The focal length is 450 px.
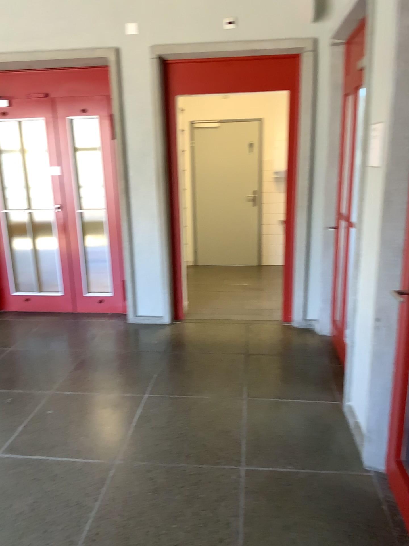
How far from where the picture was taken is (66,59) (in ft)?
12.9

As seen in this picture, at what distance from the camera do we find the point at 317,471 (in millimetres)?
2289

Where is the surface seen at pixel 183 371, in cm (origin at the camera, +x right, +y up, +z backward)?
(-15, -78, -340)

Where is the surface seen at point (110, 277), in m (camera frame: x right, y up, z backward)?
(-0.94, -0.10, -4.57)

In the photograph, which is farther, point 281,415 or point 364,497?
point 281,415

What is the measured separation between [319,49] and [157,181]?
5.65 ft

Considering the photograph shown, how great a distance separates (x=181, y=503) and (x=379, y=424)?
1.03 metres

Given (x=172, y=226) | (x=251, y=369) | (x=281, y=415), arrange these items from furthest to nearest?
1. (x=172, y=226)
2. (x=251, y=369)
3. (x=281, y=415)

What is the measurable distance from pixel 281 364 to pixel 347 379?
77 centimetres

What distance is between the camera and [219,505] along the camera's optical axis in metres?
2.09

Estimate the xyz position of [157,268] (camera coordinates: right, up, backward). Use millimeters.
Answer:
(-433, -16, -4258)

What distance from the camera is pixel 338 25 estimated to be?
9.99 feet

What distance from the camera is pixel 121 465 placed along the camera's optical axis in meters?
2.38

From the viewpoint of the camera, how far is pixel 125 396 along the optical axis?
305 centimetres

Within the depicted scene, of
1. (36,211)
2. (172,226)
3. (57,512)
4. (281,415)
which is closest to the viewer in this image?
(57,512)

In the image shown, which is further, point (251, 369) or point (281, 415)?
point (251, 369)

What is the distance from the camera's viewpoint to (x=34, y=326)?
438 cm

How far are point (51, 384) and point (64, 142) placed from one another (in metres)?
2.31

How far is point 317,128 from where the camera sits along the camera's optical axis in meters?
3.84

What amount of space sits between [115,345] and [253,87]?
2499mm

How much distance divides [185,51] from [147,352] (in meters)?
2.52

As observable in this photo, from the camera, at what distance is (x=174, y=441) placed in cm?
256
